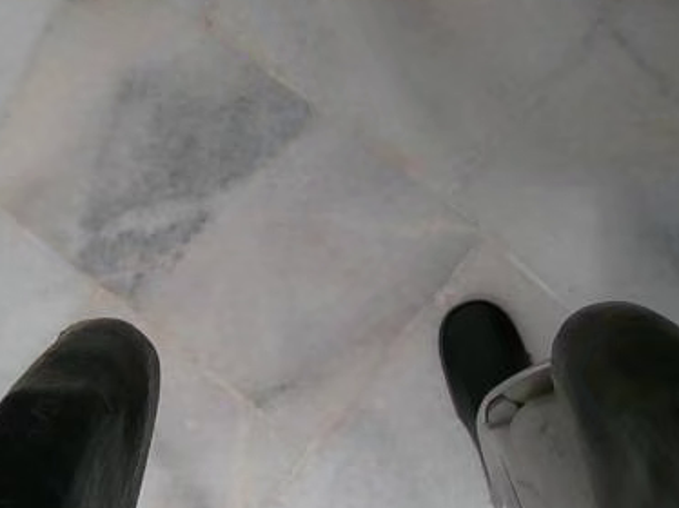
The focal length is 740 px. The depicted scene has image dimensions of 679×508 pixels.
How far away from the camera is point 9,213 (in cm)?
69.0

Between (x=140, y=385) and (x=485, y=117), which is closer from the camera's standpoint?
(x=140, y=385)

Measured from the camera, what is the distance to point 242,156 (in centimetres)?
66.3

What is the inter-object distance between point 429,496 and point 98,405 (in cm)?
60.1

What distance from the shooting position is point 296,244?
65.4 centimetres

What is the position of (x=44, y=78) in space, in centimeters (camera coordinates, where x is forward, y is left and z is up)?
(69.0, 27.4, 16.2)

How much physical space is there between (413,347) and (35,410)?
579 millimetres

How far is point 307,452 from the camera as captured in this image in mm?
647

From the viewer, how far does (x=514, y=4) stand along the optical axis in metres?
0.64

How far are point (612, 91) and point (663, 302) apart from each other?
17.9 centimetres

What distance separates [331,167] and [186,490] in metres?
0.32

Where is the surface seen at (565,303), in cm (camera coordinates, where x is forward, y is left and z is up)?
(62.7, -18.9, -4.3)

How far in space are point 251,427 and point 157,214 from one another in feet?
0.69

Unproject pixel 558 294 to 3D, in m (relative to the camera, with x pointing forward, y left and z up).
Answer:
(0.627, -0.183, -0.035)

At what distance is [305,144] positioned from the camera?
0.66 metres

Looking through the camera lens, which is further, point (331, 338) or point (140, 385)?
point (331, 338)

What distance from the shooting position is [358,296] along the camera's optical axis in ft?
2.12

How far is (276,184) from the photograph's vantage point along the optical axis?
658 millimetres

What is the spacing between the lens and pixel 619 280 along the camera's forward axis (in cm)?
62.3
